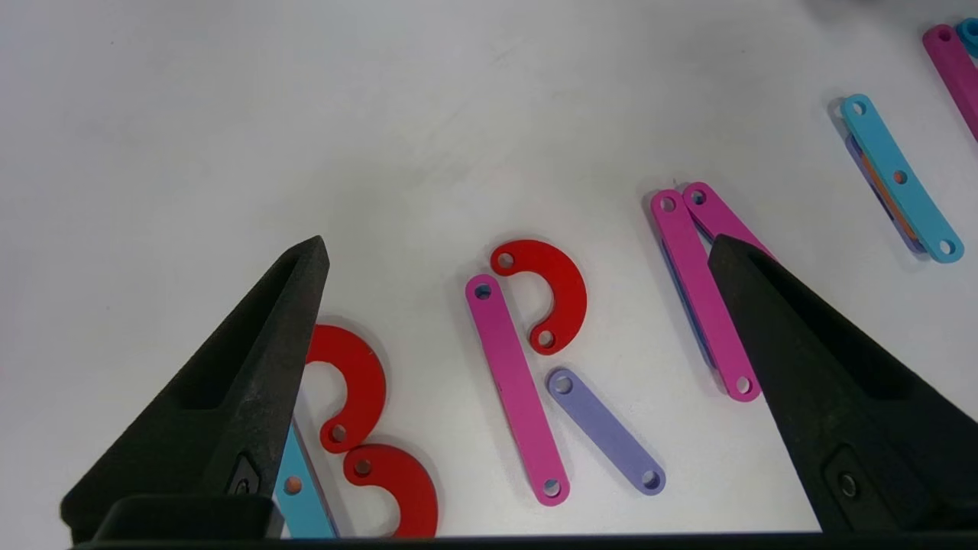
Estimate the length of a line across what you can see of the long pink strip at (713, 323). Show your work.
Real size ~ 13.0 cm
Edges: (661, 191), (745, 401)
Size in the image = sqrt((745 - 661)**2 + (401 - 191)**2) = 226 px
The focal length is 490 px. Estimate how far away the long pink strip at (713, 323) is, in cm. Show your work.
Distance from the camera = focal length * real size / size in the image = 490 * 13.0 / 226 = 28.2 cm
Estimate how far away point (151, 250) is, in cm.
28.1
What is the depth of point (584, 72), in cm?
31.5
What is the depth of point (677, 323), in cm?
29.3
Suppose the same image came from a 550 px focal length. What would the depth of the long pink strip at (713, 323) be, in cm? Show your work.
Distance from the camera = focal length * real size / size in the image = 550 * 13.0 / 226 = 31.6 cm
